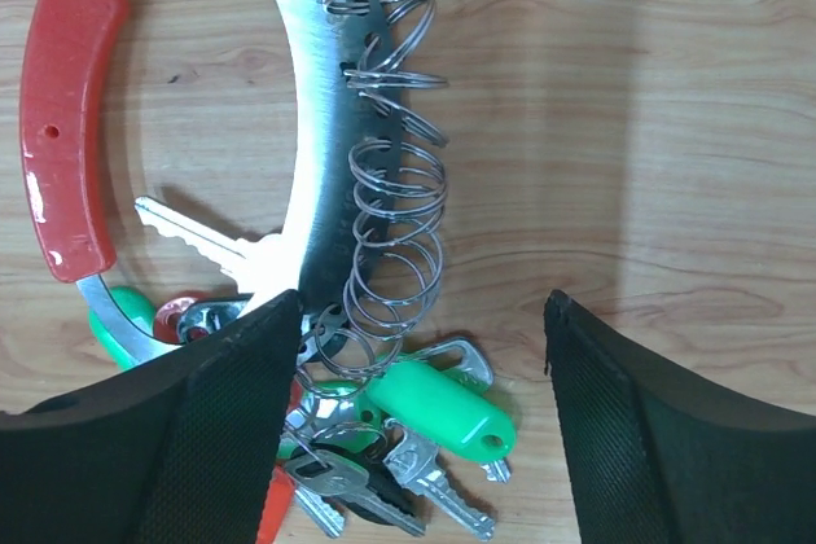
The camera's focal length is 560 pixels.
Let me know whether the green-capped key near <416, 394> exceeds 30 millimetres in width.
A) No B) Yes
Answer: A
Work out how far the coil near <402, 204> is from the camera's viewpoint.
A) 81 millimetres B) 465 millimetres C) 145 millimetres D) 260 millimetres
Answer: C
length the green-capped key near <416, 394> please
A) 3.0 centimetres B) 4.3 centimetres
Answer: B
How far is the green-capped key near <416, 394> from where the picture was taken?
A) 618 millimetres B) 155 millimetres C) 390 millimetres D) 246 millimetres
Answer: B
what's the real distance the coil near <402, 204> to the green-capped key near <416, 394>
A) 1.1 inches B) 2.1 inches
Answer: B
